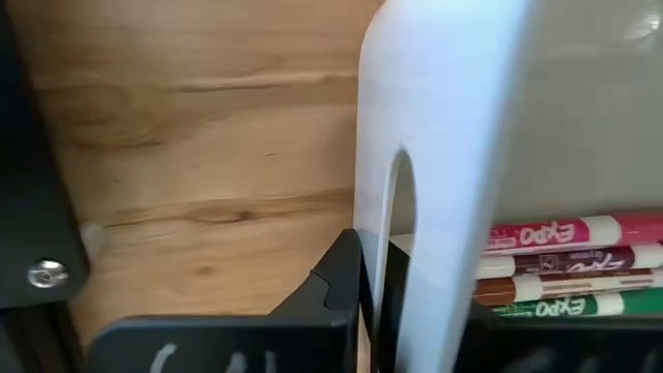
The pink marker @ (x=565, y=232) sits 14 cm from the camera.
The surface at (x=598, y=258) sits 15 cm from the camera.
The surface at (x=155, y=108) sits 11 cm from the camera.
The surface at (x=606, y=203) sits 15 cm from the camera.
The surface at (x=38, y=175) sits 9 cm from the camera.
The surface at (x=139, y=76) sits 11 cm from the camera.
